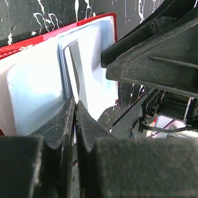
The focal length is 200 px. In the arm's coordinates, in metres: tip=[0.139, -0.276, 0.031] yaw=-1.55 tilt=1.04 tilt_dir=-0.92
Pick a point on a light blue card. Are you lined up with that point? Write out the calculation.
Light blue card: at (36, 92)
Going straight down, the gripper lands at: (56, 98)
Offset right in the picture ≈ -0.029 m
Offset up in the picture ≈ 0.018 m
Picture right, in the arm's axes = (cos(yaw), sin(yaw)) = (cos(-1.55), sin(-1.55)) = (0.021, -1.000)
Picture up, in the arm's axes = (-sin(yaw), cos(yaw)) = (1.000, 0.021)
Move = offset right × picture right + offset up × picture up = -0.029 × (0.021, -1.000) + 0.018 × (1.000, 0.021) = (0.017, 0.029) m
Goal = tip + move = (0.139, -0.276) + (0.017, 0.029) = (0.156, -0.247) m
Length of the move = √(0.017² + 0.029²) = 0.034 m
Lined up (within 0.02 m)? 0.034 ≥ 0.02, so no
